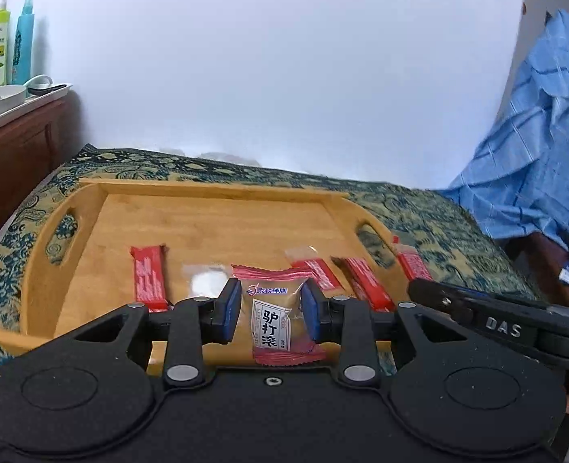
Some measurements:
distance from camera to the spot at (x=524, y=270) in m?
approx. 0.608 metres

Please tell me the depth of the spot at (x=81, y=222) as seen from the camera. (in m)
approx. 0.270 metres

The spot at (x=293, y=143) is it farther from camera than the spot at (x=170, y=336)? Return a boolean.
true

